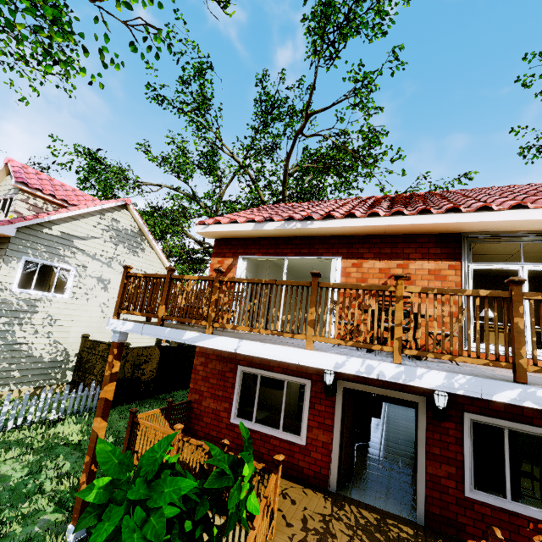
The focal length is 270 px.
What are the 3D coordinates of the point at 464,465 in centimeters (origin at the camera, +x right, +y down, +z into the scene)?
(356, 357, 498)

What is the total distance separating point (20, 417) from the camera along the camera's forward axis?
832cm

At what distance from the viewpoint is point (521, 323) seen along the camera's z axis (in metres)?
2.86

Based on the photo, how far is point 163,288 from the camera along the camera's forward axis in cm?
508

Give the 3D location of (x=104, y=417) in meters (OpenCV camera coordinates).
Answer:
(-3.12, 2.76, 5.08)

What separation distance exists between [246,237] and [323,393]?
4661mm

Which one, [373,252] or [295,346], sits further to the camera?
[373,252]

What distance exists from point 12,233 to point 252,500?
12.2 metres

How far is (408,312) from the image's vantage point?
437 cm

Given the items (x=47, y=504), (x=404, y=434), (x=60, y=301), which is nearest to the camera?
(x=47, y=504)

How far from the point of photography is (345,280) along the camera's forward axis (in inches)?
261

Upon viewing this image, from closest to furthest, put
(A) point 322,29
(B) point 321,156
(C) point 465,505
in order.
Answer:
(C) point 465,505, (A) point 322,29, (B) point 321,156

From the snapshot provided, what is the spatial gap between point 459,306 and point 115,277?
15100mm

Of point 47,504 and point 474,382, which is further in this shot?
point 47,504

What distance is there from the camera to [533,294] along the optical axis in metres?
2.88

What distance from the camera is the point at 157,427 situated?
559cm

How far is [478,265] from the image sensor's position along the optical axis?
18.5 ft

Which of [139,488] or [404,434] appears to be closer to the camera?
[139,488]

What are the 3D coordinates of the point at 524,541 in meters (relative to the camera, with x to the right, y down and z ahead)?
(4.19, 4.47, 4.48)

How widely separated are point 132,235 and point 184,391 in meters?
8.85

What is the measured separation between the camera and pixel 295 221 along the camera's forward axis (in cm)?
685

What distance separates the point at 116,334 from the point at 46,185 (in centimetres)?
1060

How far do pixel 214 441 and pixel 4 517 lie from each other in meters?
4.02
